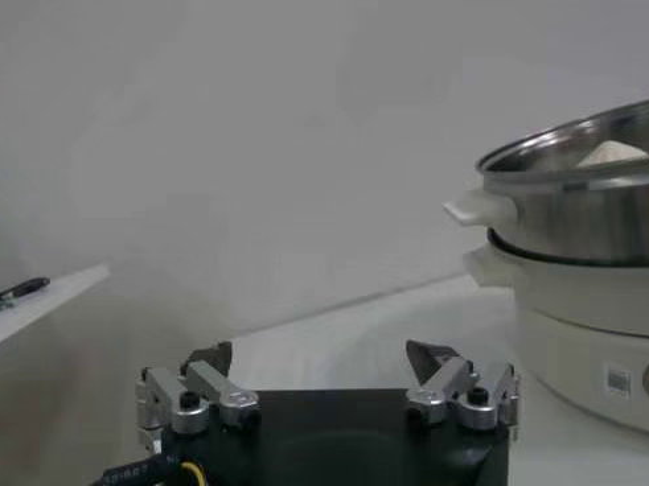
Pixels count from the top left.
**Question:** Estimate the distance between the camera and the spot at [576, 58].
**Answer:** Roughly 67.2 cm.

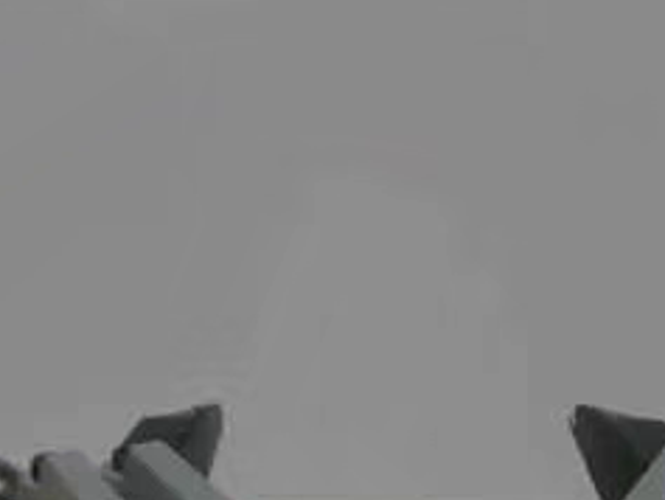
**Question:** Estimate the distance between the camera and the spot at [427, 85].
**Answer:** Roughly 51.2 cm.

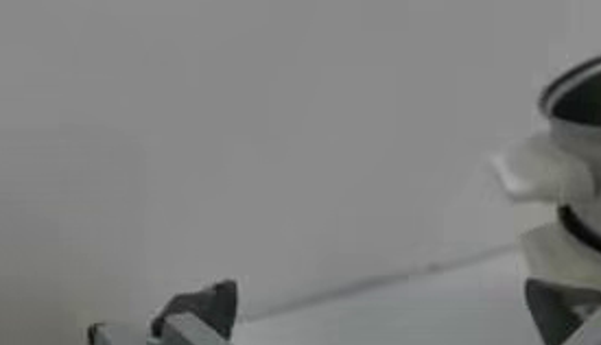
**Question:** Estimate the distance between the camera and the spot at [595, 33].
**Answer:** Roughly 70.0 cm.

